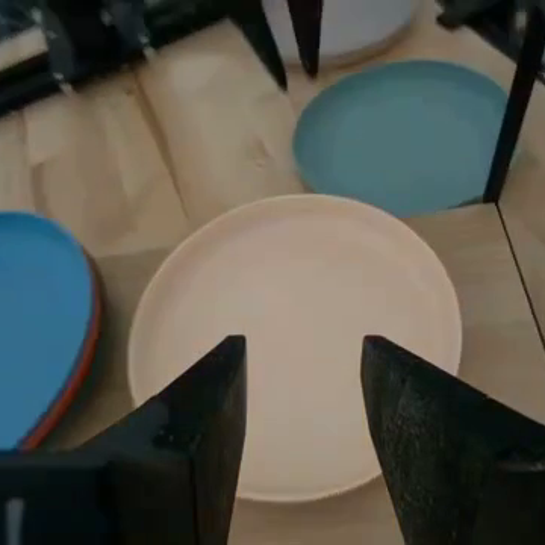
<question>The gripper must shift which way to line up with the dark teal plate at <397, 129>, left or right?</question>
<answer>I'm going with right.</answer>
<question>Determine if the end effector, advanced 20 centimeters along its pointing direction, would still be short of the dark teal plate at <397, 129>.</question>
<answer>yes</answer>
